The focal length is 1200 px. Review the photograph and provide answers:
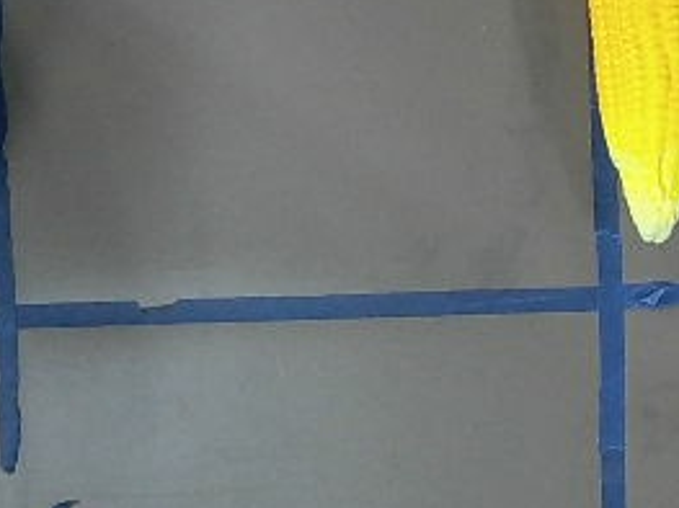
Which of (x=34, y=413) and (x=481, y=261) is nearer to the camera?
(x=481, y=261)

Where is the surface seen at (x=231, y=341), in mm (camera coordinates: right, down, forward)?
(-43, 35, 494)

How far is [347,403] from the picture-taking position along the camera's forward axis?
1.602 feet

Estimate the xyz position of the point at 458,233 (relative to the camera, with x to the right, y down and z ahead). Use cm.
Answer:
(4.7, -0.8, 47.7)

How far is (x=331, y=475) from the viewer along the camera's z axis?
491mm

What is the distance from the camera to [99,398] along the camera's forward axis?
1.655 ft

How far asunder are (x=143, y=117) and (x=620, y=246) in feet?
0.645

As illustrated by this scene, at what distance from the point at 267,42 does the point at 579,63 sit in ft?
0.406

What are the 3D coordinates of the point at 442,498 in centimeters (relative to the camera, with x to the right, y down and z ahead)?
(4.2, 9.9, 48.4)

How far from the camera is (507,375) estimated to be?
477 mm

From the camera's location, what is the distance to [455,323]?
479mm

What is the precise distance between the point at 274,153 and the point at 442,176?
67 mm

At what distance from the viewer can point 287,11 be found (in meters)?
0.482

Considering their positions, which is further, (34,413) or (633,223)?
(34,413)

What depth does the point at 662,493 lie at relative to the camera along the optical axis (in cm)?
47.0

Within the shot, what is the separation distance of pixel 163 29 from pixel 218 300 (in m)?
0.110

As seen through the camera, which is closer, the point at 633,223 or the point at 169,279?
the point at 633,223

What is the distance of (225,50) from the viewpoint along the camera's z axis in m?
0.487

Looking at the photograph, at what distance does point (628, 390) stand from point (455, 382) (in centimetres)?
6.9

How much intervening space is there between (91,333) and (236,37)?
5.22 inches

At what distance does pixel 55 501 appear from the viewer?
1.673 ft
